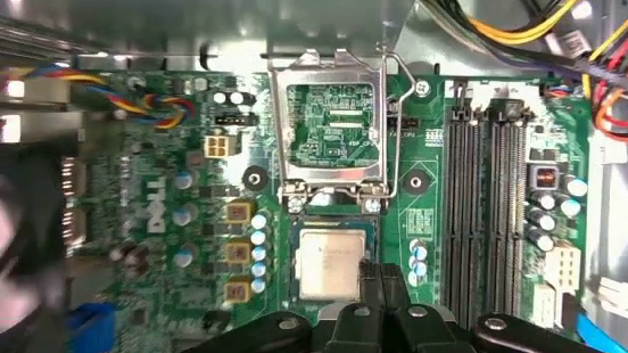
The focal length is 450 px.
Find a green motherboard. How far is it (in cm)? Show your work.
Pixel: (198, 231)
Endpoints: (88, 230), (584, 230)
Size in the image = 584 - 88 = 496 px
Physical size ~ 23.9 cm
Depth = focal length * physical size / size in the image = 450 * 23.9 / 496 = 21.7 cm
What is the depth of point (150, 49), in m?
0.212
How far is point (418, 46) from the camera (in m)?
0.221
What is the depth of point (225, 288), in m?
0.209
